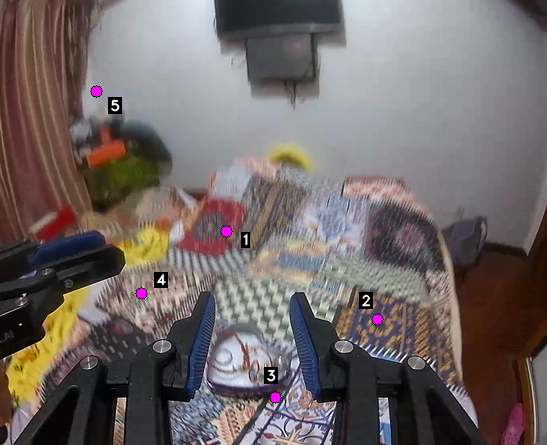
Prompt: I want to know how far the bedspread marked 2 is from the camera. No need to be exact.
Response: 35 centimeters

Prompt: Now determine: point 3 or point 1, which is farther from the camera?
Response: point 1

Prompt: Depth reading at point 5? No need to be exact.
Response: 155 centimeters

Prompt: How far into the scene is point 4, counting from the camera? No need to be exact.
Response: 38 centimeters

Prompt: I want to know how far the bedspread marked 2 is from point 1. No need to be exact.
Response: 48 centimeters

